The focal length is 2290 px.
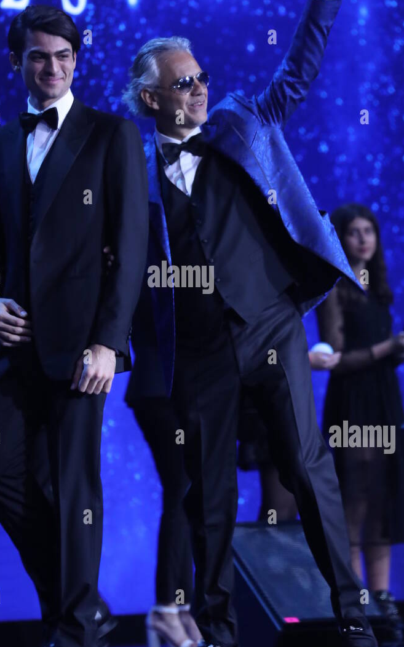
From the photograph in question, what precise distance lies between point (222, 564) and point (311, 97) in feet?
15.9

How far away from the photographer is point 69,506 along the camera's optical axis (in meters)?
5.97

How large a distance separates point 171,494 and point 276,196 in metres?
1.99

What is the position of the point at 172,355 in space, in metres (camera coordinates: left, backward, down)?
(0.09, -6.84, 0.10)

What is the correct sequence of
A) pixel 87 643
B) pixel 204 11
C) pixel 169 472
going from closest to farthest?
pixel 87 643
pixel 169 472
pixel 204 11

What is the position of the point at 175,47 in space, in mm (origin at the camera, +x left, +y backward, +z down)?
(85, -7360, -888)

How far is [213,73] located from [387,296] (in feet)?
5.75

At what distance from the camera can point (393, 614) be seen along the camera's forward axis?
28.2 feet

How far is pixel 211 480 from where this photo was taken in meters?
6.71

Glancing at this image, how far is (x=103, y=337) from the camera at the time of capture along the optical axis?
236 inches

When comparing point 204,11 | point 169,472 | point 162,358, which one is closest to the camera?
point 162,358

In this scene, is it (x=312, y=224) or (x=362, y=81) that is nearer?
(x=312, y=224)

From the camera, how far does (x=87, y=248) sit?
6176mm

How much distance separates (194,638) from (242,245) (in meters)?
2.43

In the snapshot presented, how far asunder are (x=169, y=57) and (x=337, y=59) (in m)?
3.81

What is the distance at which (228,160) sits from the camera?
710cm

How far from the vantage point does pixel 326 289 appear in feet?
23.1

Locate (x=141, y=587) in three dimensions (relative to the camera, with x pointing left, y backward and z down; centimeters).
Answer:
(29, -1077, 124)

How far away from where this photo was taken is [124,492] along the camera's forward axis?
10.7 m

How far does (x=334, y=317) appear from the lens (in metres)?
9.73

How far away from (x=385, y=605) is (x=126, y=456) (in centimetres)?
238
